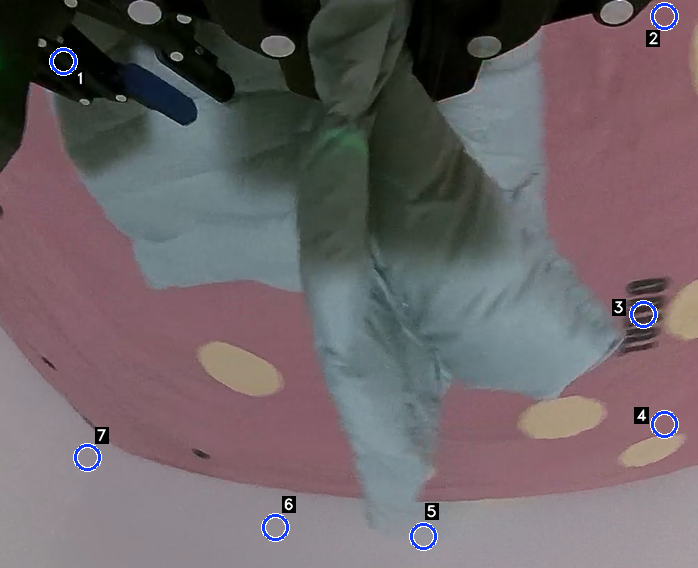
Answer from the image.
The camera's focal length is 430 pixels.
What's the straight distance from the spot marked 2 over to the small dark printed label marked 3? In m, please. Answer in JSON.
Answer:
{"estimate_m": 0.273}
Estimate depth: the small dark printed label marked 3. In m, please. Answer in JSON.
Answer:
{"estimate_m": 0.338}
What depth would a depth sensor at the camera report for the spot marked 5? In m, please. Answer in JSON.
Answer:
{"estimate_m": 0.670}
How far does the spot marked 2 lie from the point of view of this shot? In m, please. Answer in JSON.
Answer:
{"estimate_m": 0.161}
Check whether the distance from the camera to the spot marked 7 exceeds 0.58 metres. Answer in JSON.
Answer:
{"estimate": true}
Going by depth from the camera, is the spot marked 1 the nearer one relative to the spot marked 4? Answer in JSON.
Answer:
{"estimate": true}
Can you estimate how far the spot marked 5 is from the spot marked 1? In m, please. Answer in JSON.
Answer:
{"estimate_m": 0.805}
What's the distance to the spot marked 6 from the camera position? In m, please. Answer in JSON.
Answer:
{"estimate_m": 0.744}
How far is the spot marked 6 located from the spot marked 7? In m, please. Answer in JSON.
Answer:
{"estimate_m": 0.572}
